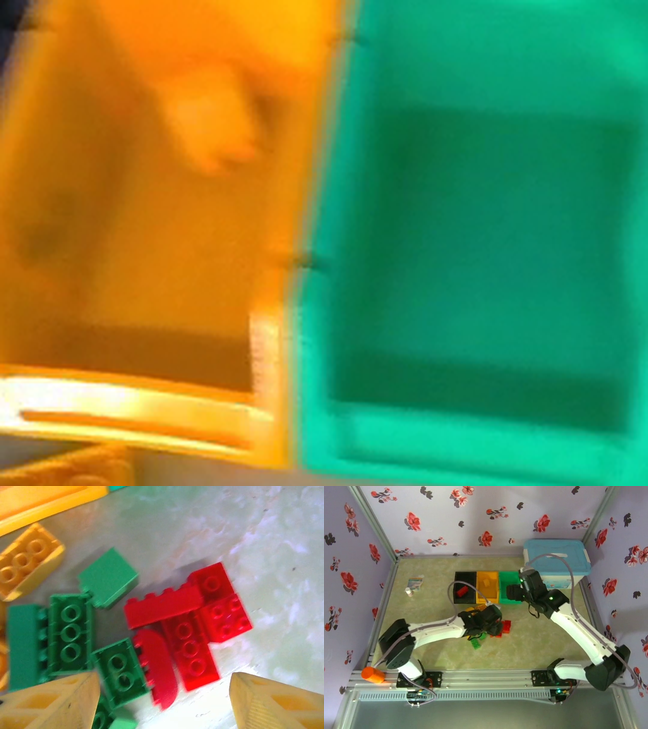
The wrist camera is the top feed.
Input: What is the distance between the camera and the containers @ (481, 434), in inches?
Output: 11.9in
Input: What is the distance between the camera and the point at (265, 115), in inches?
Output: 16.5in
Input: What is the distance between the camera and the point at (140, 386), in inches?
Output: 13.0in
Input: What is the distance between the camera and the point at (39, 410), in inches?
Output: 13.6in
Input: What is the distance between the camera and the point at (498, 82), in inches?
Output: 15.2in
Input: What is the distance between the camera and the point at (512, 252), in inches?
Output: 14.7in
